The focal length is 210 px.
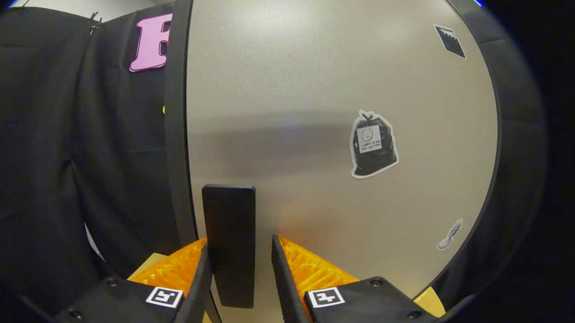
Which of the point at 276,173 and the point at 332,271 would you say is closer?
the point at 332,271

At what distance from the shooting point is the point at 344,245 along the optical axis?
0.511 feet

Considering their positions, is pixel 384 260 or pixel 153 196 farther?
pixel 153 196

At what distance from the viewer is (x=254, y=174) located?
13.0 centimetres

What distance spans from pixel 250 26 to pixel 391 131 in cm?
13.5

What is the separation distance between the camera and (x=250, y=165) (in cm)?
12.9

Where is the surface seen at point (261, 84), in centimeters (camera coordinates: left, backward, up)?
(1.5, -12.0, 5.7)

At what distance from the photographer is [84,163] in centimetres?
57.1

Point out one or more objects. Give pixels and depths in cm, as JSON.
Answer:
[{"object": "door handle", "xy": [231, 238], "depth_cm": 11.8}, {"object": "cabinet door", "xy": [329, 112], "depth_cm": 12.9}]

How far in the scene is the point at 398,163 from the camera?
145mm

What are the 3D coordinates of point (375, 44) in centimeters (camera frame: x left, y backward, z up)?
(-7.8, -12.4, 10.3)

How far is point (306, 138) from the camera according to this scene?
0.130 metres

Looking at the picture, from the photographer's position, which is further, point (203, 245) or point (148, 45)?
point (148, 45)

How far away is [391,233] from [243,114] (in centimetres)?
17.5

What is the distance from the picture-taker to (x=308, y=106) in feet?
0.414

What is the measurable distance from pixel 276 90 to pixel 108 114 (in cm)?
89.9

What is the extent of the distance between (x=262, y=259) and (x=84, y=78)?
3.787 ft

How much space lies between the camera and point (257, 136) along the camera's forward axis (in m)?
0.127
